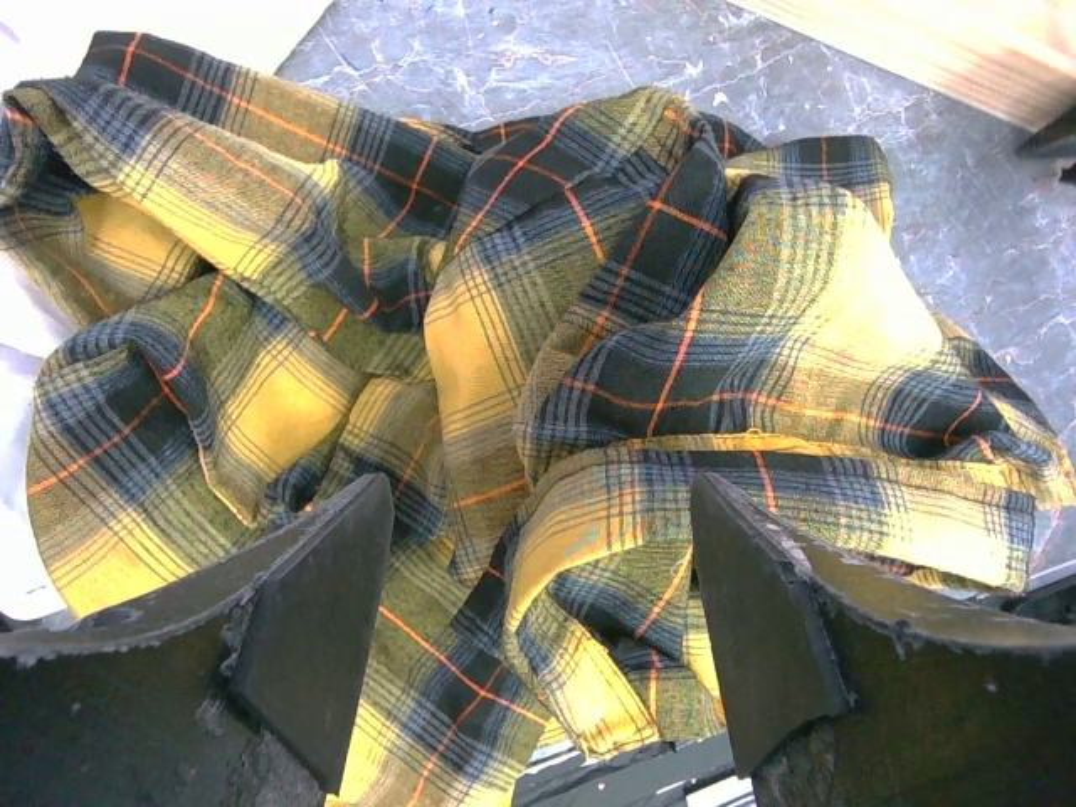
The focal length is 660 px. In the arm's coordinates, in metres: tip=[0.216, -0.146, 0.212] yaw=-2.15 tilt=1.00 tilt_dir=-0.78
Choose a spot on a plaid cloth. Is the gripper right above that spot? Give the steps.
Plaid cloth: pixel (540, 320)
Going straight down, the gripper lands at: (461, 478)
Gap right in the picture ≈ 0.022 m
Gap up in the picture ≈ 0.055 m
Picture right, in the arm's axes = (cos(yaw), sin(yaw)) = (cos(-2.15), sin(-2.15)) = (-0.547, -0.837)
Picture up, in the arm's axes = (-sin(yaw), cos(yaw)) = (0.837, -0.547)
Move = gap right * picture right + gap up * picture up = 0.022 * (-0.547, -0.837) + 0.055 * (0.837, -0.547) = (0.034, -0.048) m
Goal = tip + move = (0.216, -0.146) + (0.034, -0.048) = (0.250, -0.194) m
Distance to move = sqrt(0.034^2 + (-0.048)^2) = 0.059 m
Lined up (within 0.02 m)? 0.059 >= 0.02, so no
